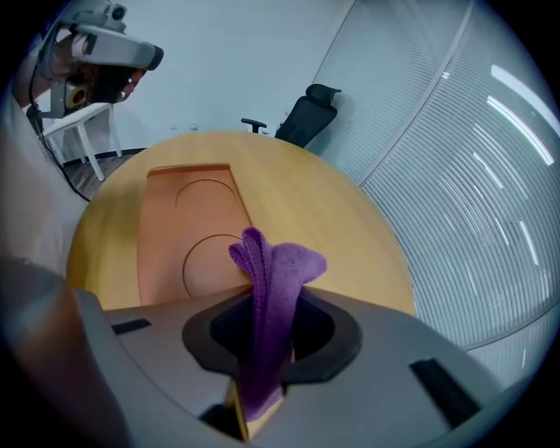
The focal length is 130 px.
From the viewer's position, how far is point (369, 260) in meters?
0.32

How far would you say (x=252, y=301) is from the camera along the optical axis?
78 mm

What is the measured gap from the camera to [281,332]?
0.07 meters

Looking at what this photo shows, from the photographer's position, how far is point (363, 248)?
0.34 metres

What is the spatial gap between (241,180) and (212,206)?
0.587ft

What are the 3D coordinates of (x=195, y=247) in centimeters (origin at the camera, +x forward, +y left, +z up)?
(13.3, 9.4, -2.9)

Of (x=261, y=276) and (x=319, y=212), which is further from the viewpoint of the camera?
(x=319, y=212)

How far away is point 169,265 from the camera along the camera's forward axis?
0.366 ft

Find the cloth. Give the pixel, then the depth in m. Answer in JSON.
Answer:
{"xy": [272, 289], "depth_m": 0.078}

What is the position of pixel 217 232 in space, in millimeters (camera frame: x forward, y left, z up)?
(153, 75, -14)

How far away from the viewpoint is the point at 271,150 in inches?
20.03

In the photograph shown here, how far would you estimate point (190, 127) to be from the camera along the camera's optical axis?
4.020ft

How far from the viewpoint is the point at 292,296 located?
7.7cm

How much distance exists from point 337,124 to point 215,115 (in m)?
1.34

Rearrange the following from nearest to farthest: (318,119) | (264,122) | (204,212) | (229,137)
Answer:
(204,212) < (229,137) < (318,119) < (264,122)

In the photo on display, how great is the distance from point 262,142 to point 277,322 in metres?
0.63

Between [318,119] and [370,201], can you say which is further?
[318,119]

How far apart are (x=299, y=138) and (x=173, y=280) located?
1.18 m
